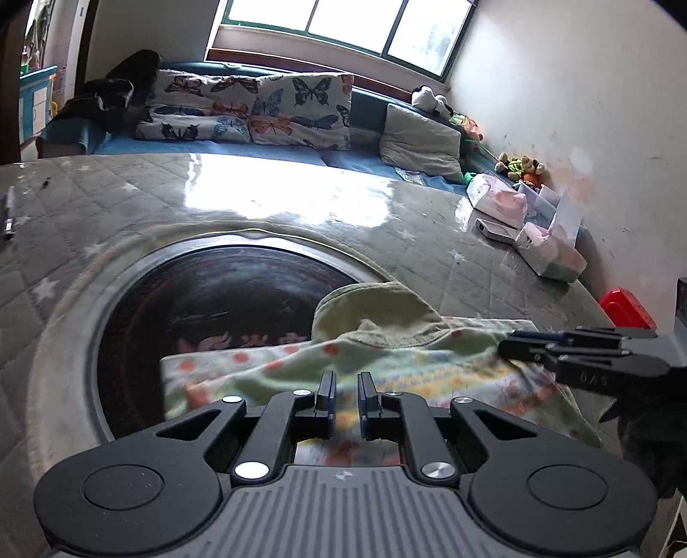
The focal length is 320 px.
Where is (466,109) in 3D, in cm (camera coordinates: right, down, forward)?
(106.2, -169.2, 229.5)

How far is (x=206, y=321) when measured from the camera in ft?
0.68

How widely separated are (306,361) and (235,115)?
66.40 inches

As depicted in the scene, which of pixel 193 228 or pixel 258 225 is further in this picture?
pixel 258 225

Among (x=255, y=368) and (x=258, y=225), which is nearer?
(x=255, y=368)

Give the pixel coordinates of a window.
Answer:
(343, 21)

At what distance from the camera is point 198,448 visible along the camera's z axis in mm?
63

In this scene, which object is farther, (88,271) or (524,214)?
(524,214)

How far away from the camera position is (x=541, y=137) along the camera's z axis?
1.69 m

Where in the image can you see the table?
(300, 193)

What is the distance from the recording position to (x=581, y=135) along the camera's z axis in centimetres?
139.8

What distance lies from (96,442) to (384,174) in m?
1.73

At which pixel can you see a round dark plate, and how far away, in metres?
[206,309], 0.215 metres

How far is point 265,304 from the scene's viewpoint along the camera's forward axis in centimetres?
23.8

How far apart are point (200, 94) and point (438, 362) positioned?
1752 mm

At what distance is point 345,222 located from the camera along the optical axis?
362mm

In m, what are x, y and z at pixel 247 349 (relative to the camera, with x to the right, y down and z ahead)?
(-0.064, 0.030, 0.198)

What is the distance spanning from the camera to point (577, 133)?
4.666 feet

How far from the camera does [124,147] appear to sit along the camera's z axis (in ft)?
3.44

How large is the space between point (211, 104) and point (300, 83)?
0.50m
